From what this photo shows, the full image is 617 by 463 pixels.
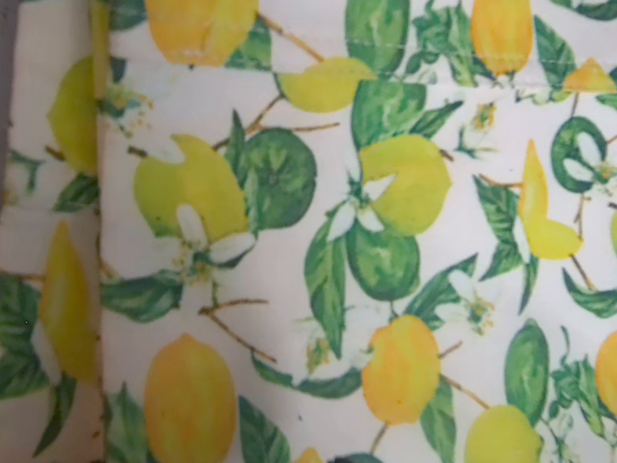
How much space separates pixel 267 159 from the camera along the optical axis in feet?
0.338

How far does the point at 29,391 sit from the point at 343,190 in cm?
7.3

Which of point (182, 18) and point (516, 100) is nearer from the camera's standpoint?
point (182, 18)

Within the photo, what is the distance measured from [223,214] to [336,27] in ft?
0.142

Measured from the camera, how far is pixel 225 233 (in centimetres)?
10.1

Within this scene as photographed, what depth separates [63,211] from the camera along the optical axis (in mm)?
92

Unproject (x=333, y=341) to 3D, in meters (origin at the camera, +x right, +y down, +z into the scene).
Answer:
(0.004, 0.022, 0.114)

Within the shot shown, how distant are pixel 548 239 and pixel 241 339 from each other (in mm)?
82

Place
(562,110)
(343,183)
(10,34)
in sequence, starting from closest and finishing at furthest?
(10,34), (343,183), (562,110)

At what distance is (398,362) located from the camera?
12.2 cm

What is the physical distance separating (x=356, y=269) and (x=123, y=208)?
0.051 meters

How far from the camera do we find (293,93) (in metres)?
0.104

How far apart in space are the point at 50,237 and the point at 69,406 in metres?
0.031

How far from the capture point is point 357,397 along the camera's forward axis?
11.7cm

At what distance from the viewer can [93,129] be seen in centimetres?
9.3

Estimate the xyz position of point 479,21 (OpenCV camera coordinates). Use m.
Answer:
(0.038, -0.045, 0.123)

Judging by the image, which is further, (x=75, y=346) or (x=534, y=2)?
(x=534, y=2)

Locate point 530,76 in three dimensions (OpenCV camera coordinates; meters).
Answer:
(0.052, -0.035, 0.131)

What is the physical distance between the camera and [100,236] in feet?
0.300

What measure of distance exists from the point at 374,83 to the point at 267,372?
0.061 metres

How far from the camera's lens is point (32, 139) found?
0.089 m

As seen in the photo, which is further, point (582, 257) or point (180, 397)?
point (582, 257)

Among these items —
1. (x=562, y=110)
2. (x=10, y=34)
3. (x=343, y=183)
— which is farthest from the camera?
(x=562, y=110)
